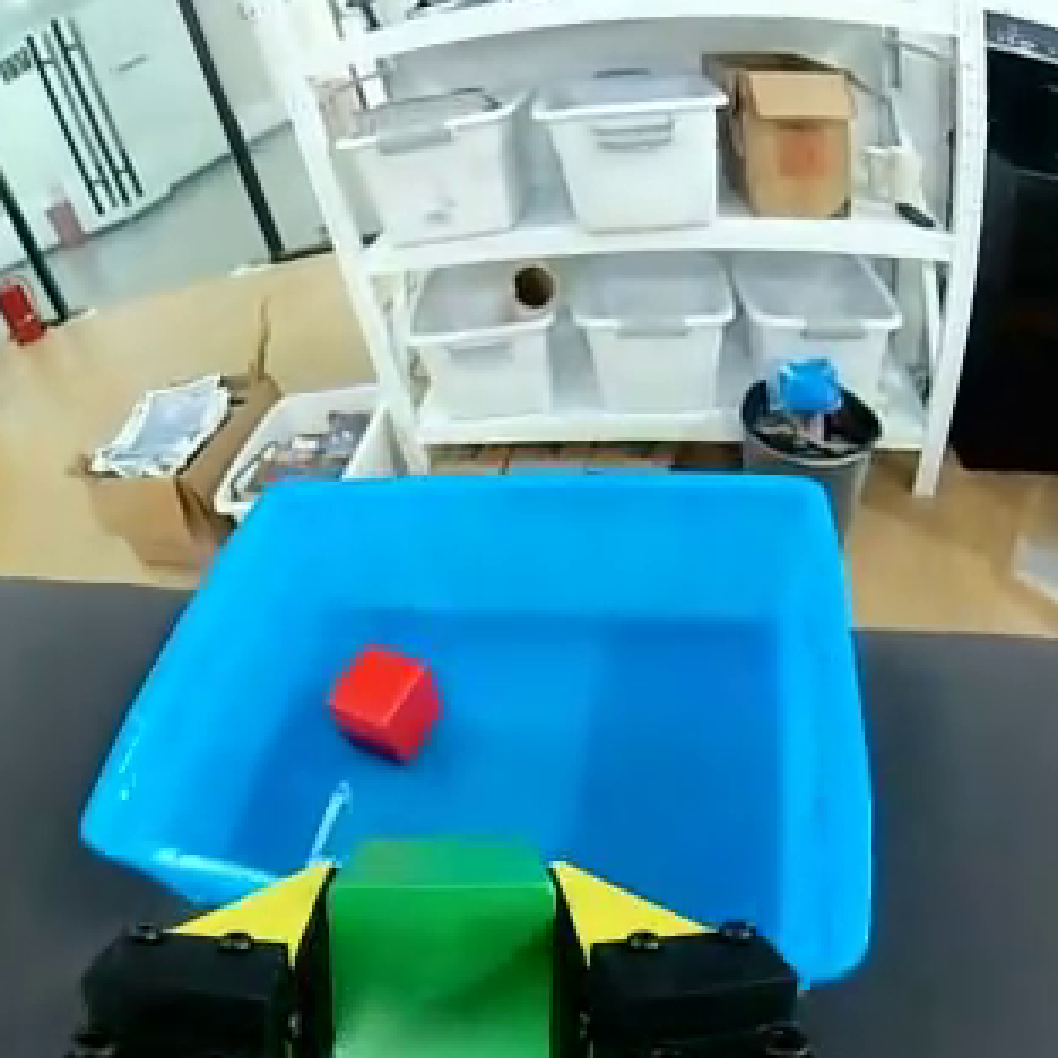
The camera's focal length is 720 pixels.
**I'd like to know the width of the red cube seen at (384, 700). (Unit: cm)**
about 3.8 centimetres

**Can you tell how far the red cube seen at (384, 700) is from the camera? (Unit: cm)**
about 25.6 centimetres

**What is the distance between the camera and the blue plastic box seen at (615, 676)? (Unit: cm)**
about 27.4 centimetres

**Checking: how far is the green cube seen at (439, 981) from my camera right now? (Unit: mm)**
about 96 millimetres

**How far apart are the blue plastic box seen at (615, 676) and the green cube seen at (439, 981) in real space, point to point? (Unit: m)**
about 0.190 metres

